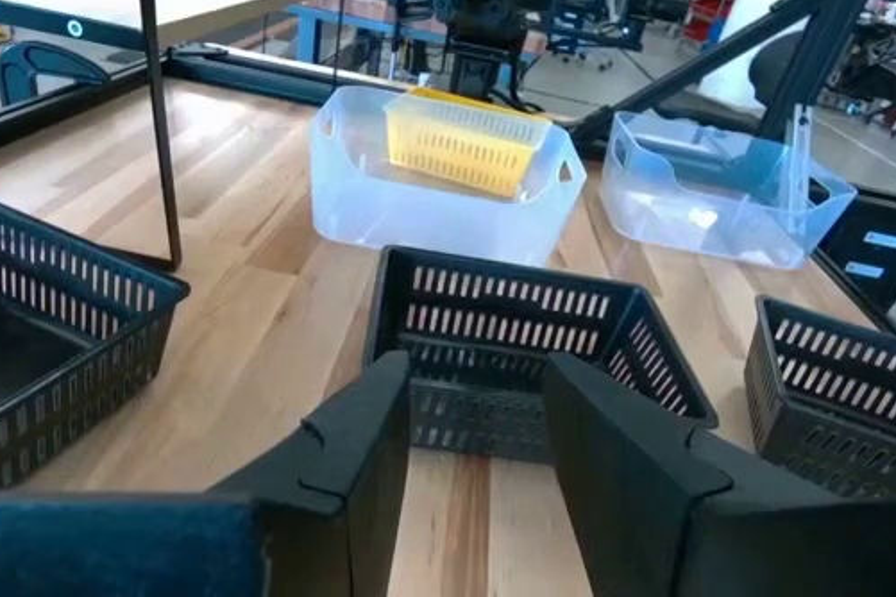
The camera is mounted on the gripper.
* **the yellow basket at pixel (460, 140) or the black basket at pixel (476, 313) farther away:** the yellow basket
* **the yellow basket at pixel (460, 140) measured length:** 5.3in
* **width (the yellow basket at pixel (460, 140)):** 3.0in
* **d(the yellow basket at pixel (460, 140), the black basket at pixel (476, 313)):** 9.5in
